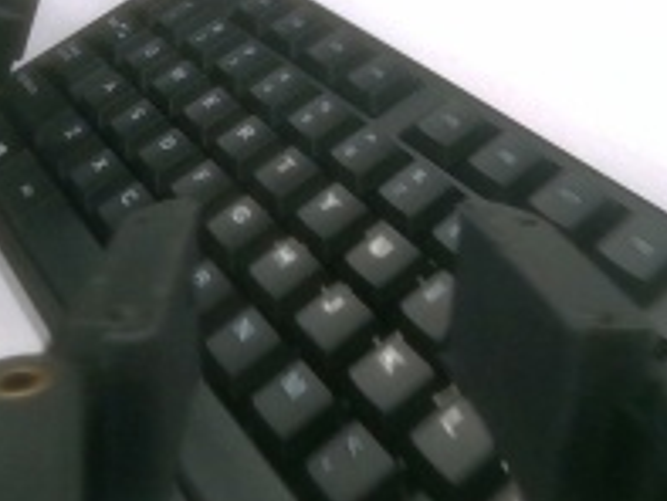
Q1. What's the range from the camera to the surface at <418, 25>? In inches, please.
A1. 10.2 inches

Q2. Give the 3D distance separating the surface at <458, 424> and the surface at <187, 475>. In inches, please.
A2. 2.2 inches

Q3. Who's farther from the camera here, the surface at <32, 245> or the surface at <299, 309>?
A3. the surface at <32, 245>

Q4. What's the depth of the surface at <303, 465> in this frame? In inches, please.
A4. 6.0 inches

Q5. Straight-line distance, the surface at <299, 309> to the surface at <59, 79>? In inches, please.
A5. 5.1 inches

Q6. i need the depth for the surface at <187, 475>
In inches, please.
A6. 6.1 inches

